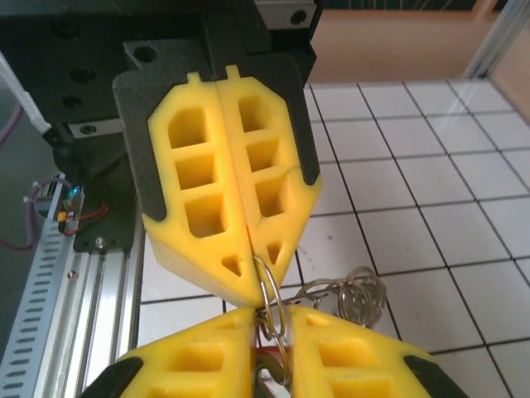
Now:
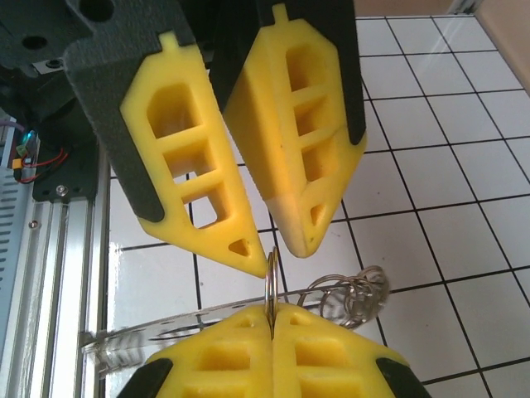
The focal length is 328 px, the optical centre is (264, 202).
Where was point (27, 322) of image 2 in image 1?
[57, 375]
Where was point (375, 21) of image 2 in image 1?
[392, 86]
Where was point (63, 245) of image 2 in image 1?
[97, 295]
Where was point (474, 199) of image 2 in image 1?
[508, 256]
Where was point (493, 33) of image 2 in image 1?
[508, 95]
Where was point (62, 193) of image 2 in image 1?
[100, 245]
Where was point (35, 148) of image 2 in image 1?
[79, 203]
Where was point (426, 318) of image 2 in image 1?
[468, 386]
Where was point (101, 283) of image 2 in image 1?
[131, 336]
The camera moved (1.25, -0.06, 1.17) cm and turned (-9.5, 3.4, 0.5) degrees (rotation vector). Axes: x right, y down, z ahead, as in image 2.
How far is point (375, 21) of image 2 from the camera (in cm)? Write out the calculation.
Match in image 1: (392, 86)
Lens distortion: small
Corrected for the turn = (392, 86) rotated by (9.5, -3.4, -0.5) degrees = (378, 23)
Shift in x = 378 - 375 = 3 px, too small to triangulate
Depth by eye ~ 62.5 cm
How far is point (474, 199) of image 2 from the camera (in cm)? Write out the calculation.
Match in image 1: (508, 256)
Lens distortion: small
Corrected for the turn = (508, 256) rotated by (9.5, -3.4, -0.5) degrees = (476, 198)
Shift in x = 476 - 474 = 2 px, too small to triangulate
Depth by eye ~ 46.6 cm
